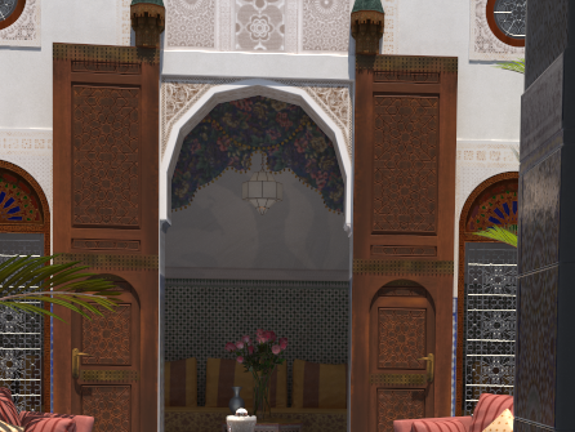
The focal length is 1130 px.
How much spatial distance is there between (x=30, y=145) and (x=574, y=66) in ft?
17.3

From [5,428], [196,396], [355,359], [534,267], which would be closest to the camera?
[534,267]

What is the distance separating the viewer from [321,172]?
22.3 feet

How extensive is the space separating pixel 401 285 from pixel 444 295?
25 cm

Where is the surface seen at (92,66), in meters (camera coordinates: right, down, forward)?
(-1.06, -0.79, 6.48)

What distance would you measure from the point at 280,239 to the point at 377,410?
8.84ft

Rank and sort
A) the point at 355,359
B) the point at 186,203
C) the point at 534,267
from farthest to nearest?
1. the point at 186,203
2. the point at 355,359
3. the point at 534,267

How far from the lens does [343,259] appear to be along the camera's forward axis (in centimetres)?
877

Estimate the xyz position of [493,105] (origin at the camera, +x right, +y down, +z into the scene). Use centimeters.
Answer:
(117, -62, 656)

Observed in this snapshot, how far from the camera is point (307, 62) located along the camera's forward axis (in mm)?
6567

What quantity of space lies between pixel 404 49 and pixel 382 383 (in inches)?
74.1

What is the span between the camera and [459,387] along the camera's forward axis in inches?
251

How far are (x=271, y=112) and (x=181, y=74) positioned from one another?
59 cm

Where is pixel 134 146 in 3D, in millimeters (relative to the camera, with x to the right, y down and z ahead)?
(-838, -367, 6451)

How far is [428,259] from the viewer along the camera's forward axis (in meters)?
6.39

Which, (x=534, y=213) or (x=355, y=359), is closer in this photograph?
(x=534, y=213)

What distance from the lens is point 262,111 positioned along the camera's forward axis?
683cm

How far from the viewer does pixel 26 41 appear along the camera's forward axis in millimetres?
6587

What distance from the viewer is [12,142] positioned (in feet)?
21.4

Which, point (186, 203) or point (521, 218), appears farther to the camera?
point (186, 203)

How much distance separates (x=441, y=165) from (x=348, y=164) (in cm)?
52

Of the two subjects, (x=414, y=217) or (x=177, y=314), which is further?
(x=177, y=314)

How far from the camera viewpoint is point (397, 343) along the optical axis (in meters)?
6.35
